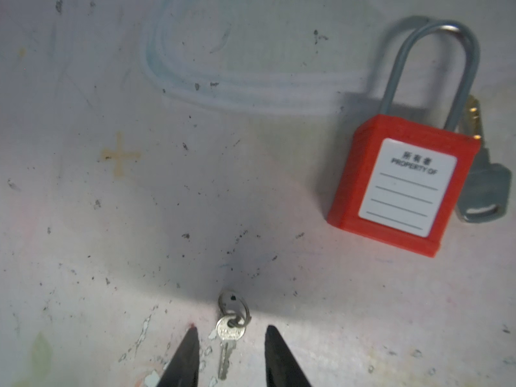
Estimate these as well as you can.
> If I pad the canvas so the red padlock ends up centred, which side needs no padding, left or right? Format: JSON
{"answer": "left"}
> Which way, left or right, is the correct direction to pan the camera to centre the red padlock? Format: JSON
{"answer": "right"}
